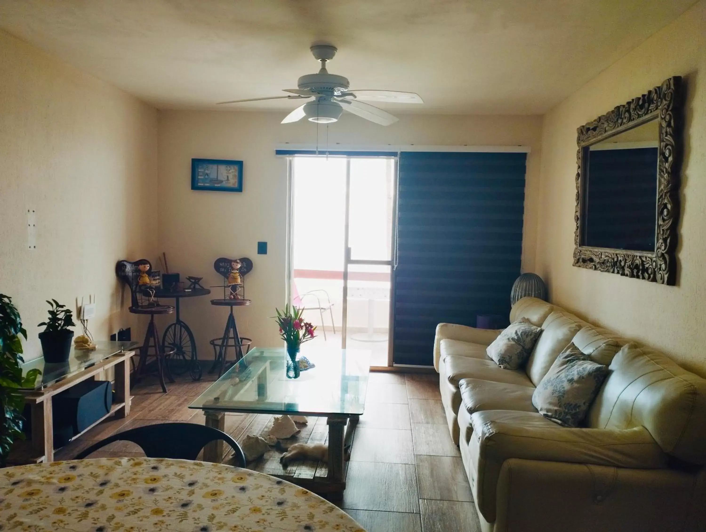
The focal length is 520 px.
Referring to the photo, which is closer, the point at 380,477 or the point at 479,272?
the point at 380,477

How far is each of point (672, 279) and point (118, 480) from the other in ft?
8.17

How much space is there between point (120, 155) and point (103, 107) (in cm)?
43

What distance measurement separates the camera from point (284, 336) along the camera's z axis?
352cm

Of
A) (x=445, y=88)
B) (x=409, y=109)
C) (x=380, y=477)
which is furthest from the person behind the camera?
(x=409, y=109)

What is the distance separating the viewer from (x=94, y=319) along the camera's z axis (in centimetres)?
407

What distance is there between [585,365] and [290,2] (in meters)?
2.24

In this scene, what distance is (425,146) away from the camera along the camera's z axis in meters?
4.87

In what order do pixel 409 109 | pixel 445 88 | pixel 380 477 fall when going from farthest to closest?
pixel 409 109, pixel 445 88, pixel 380 477

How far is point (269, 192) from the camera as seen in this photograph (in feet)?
16.4

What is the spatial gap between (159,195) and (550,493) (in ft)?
14.3

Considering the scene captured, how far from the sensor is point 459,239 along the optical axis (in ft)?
16.1

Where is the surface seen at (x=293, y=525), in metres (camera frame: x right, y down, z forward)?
(-0.13, 0.59, 1.19)

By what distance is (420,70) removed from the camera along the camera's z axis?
352 centimetres

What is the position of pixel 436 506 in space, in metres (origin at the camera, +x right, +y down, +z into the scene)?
(0.42, 1.20, 2.61)

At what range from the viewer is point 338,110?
310 centimetres

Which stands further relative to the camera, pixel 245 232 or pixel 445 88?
pixel 245 232

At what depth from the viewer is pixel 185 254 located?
16.7 ft

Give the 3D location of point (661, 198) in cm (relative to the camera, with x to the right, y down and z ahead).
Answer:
(154, -34, 262)

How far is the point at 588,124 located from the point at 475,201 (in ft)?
4.59

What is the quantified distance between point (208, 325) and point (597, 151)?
371 cm

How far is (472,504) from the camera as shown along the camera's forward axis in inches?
104
